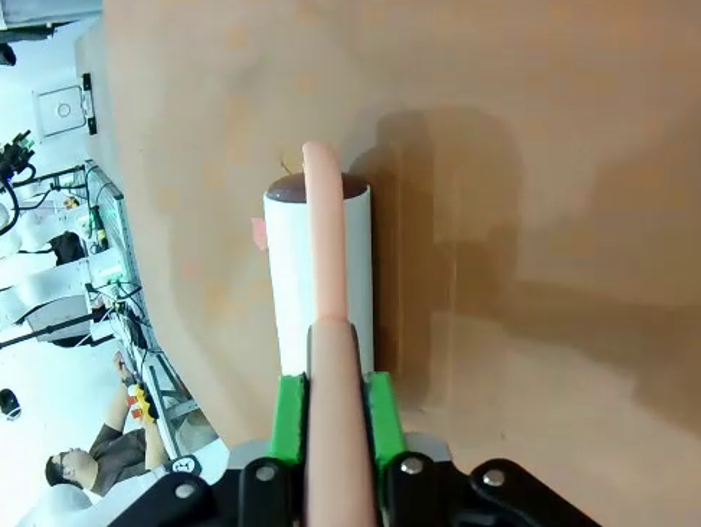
Depth reading at the surface at x=269, y=12?
Measured from the camera, the surface at x=269, y=12 is 25.2 cm away.

What's the distance between the surface at x=576, y=218 and the surface at x=269, y=12?
A straight line from the surface at x=576, y=218 to the surface at x=269, y=12 would be 19.7 cm long.

how far away is the surface at x=236, y=323 from the camera in this shot
The estimated depth of the surface at x=236, y=323 from the camera is 41.5 cm.

